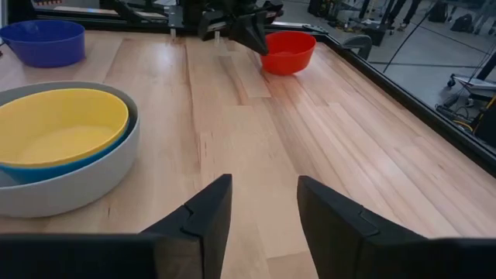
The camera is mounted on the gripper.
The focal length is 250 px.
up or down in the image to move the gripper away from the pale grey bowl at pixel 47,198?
up
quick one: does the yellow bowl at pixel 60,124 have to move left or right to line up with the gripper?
right
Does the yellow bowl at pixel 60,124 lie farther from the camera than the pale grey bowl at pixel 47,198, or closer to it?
farther
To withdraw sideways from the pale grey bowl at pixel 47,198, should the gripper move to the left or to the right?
right
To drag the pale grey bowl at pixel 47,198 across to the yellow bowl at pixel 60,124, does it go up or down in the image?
up
